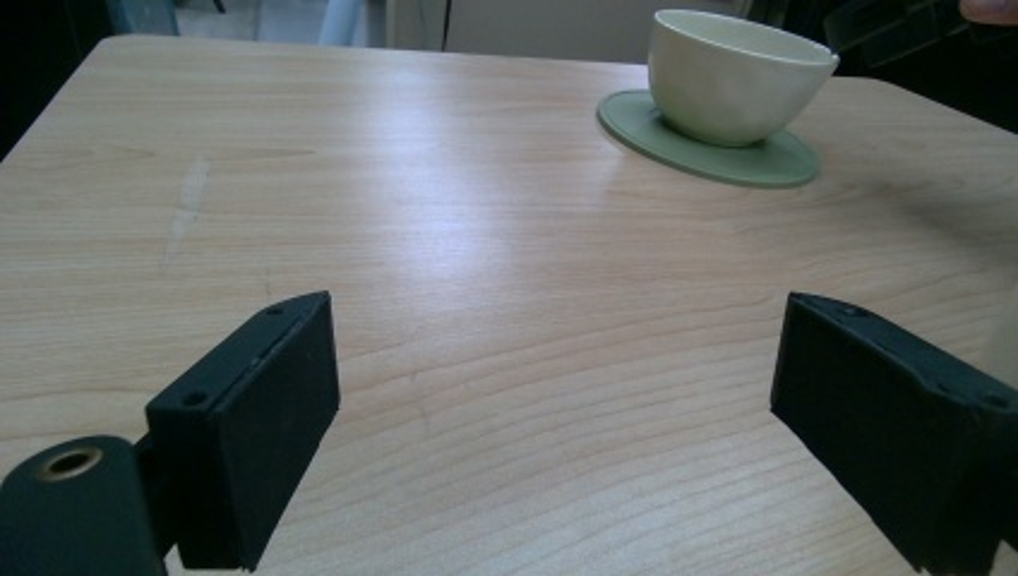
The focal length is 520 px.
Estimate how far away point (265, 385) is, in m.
0.069
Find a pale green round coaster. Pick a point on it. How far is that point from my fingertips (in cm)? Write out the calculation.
Where the fingertips would meet: pixel (553, 322), depth ≈ 11.4 cm
Pale green round coaster: pixel (776, 162), depth ≈ 35.3 cm
Ahead = object depth - fingertip depth = 35.3 - 11.4 = 23.9 cm
Right of the fingertips ≈ 17.2 cm
Down from the fingertips ≈ -9.3 cm
Distance = sqrt(ahead^2 + right^2 + down^2) = sqrt(23.9^2 + 17.2^2 + (-9.3)^2) = 30.9 cm
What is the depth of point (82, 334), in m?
0.162
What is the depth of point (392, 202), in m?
0.248
